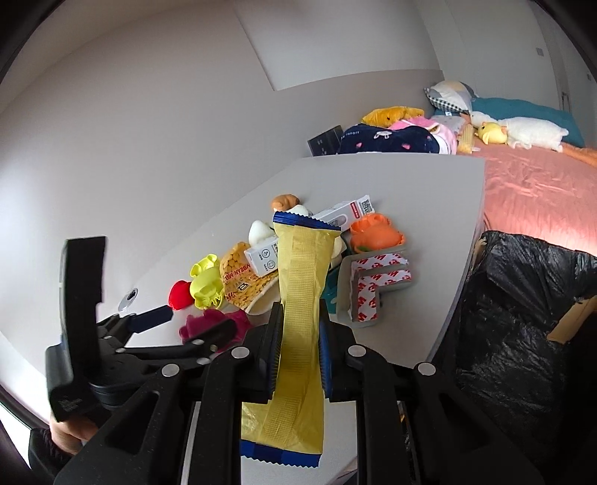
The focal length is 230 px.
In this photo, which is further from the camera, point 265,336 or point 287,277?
point 287,277

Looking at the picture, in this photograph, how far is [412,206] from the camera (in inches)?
10.48

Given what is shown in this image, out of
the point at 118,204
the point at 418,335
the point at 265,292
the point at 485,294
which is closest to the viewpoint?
the point at 418,335

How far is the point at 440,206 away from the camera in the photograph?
0.801 ft

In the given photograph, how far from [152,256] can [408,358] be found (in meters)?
0.501

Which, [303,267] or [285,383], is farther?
[303,267]

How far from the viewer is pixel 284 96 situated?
21.42 inches

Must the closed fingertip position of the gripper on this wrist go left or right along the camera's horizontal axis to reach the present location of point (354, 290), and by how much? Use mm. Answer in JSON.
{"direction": "right", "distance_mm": 43}

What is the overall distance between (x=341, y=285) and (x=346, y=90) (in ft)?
2.713

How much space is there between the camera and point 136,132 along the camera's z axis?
338 millimetres

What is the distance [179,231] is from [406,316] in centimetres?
47.3

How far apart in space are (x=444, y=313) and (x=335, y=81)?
2.721 feet

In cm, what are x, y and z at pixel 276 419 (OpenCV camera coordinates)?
(-1.0, 7.5, 8.2)

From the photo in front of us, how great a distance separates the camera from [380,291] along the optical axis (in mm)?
182

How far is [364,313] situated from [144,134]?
1.669 feet

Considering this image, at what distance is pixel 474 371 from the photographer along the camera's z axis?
0.284 metres

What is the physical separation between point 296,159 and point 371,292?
54.9 cm

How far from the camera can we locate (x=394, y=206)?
0.280m

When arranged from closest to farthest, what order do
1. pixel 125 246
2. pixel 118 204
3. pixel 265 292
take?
pixel 265 292 → pixel 118 204 → pixel 125 246

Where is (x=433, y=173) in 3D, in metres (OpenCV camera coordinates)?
(0.215, -0.125, 0.308)

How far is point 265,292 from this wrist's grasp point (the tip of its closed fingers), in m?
0.077

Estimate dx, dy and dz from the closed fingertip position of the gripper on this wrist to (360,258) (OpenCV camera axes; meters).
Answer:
(0.050, -0.031, 0.055)

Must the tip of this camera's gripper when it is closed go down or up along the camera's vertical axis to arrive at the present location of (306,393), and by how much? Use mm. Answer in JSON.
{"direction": "down", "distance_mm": 28}

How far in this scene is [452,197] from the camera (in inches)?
9.72

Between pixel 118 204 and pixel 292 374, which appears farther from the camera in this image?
pixel 118 204

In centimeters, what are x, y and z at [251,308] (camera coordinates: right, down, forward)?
(-4.0, 4.9, 18.8)

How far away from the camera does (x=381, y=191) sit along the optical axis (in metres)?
0.321
